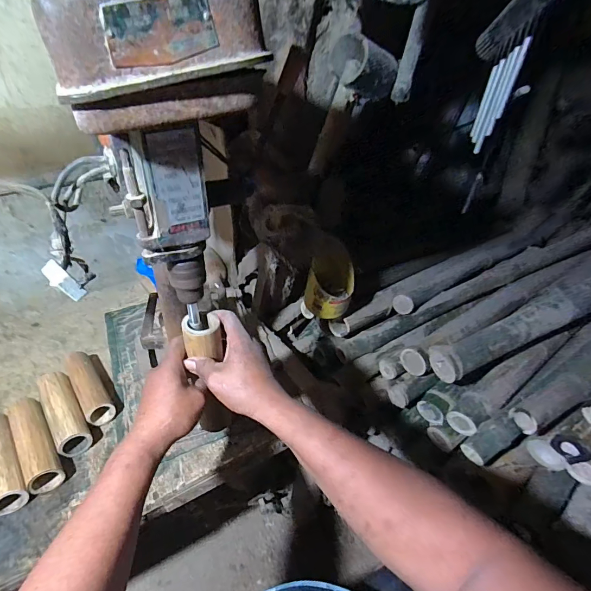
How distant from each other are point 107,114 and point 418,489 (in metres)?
0.395

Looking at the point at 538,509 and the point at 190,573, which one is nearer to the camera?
the point at 538,509

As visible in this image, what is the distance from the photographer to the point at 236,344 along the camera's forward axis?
0.421 m

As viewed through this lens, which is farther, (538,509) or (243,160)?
(243,160)

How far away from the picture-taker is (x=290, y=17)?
705 mm

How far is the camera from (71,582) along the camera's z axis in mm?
259

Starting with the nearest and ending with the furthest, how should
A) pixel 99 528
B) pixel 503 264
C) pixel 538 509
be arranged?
pixel 99 528
pixel 538 509
pixel 503 264

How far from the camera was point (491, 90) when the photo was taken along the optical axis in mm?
648

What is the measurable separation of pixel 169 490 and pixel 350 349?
49.5cm

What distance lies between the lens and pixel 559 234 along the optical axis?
157.0 cm

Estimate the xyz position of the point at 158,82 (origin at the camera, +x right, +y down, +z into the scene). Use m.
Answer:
(-0.093, -0.139, 0.259)

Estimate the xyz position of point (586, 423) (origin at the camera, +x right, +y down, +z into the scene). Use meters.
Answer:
(0.402, 0.186, 0.581)

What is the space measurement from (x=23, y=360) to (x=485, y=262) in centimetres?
120.3

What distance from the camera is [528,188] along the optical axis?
205.0cm

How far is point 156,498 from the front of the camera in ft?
1.794

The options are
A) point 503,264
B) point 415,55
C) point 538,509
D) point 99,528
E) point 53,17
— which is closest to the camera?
point 53,17

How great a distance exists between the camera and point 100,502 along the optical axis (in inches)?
12.36

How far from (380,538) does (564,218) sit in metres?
1.647

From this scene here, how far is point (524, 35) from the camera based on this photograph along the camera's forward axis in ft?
1.923

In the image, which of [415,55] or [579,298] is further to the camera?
[579,298]

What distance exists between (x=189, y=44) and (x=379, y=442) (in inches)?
34.48

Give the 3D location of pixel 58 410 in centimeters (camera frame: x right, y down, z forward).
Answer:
(-42.1, 20.3, 61.1)

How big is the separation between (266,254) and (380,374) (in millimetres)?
382
